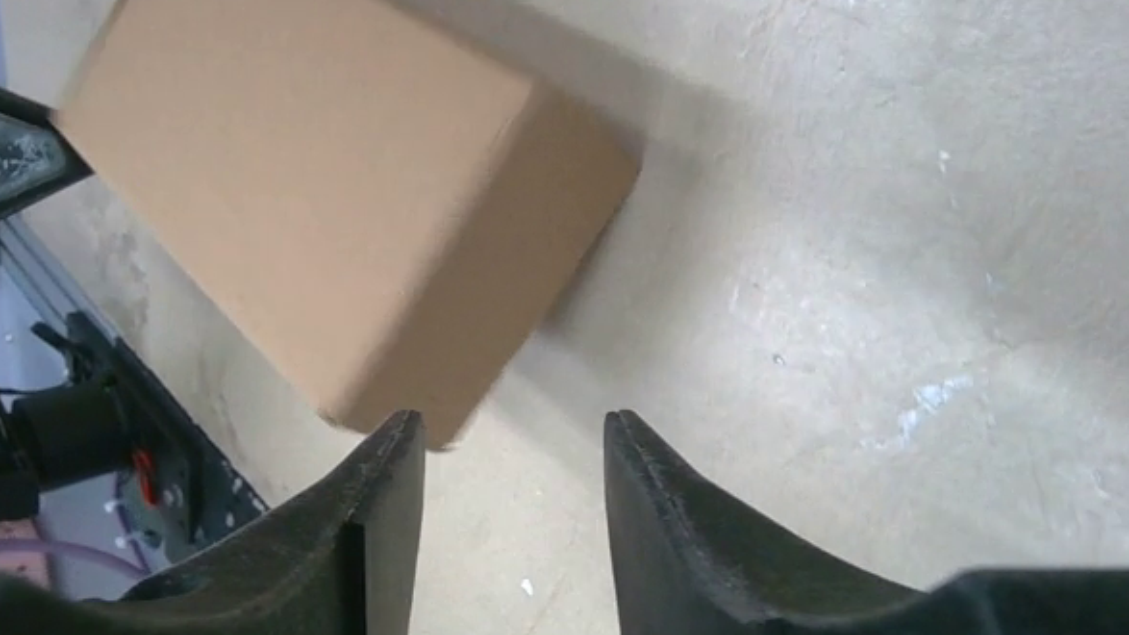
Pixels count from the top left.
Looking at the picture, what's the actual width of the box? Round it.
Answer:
4 inches.
